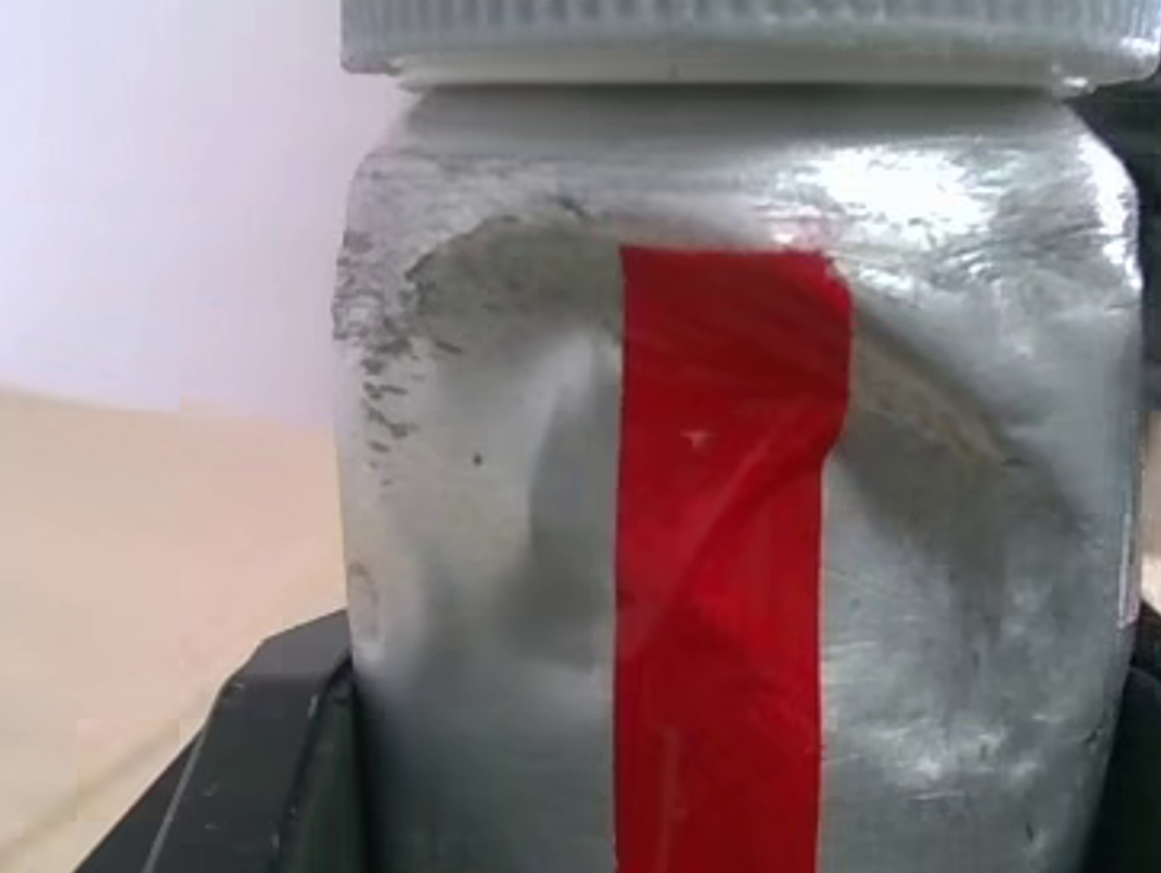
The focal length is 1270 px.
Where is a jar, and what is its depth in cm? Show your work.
Location: (720, 755)
Edges: (347, 570), (1133, 590)
Apparent size = sqrt((1133 - 347)^2 + (590 - 570)^2) = 786 px
Actual size ≈ 4.6 cm
Distance = focal length * actual size / apparent size = 1270 * 4.6 / 786 = 7.4 cm
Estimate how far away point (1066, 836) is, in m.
0.075
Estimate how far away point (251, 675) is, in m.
0.081
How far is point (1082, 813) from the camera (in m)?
0.076
